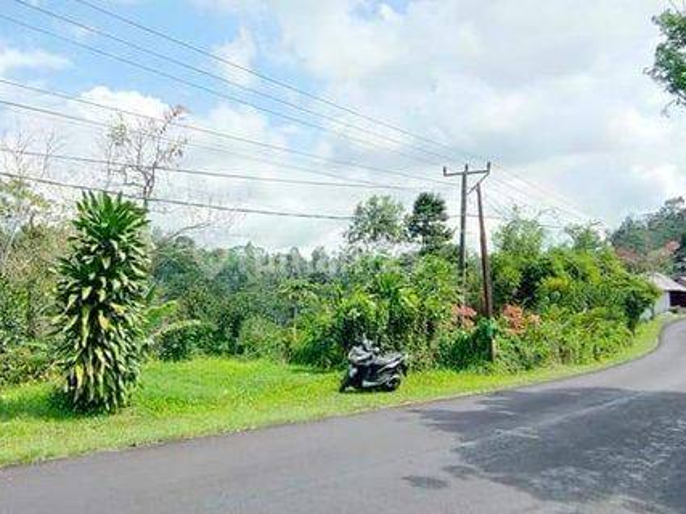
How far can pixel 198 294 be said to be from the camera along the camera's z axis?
2445 centimetres

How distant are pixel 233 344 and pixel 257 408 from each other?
1271 cm

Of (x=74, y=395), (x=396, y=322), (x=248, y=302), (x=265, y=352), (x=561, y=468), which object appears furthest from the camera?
(x=248, y=302)

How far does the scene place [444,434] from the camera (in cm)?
959

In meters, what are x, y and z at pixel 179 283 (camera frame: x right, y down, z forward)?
(-6.77, 1.10, 27.15)

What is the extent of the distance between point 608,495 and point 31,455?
20.0 feet

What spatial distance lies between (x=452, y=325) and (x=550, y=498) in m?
12.5

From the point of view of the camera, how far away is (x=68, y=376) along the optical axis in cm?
1035

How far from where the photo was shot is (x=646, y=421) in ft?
37.3

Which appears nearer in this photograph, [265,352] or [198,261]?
[265,352]

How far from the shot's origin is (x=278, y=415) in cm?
1038

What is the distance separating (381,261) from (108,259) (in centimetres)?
1051

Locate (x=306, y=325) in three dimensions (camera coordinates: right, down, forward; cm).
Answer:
(-115, 208, 2028)

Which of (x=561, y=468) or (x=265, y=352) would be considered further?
(x=265, y=352)

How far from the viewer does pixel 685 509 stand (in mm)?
6496

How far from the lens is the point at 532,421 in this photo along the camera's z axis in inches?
430

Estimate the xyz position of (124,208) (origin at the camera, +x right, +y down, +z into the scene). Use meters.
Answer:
(-3.53, -0.79, 10.58)

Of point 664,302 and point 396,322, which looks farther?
point 664,302

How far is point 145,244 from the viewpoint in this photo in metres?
11.1

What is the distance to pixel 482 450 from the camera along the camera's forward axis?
8621mm

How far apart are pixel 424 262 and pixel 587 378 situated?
5.47m

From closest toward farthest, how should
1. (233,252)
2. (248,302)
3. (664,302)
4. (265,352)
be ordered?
(265,352) → (248,302) → (233,252) → (664,302)

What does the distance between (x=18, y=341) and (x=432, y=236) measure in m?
24.8
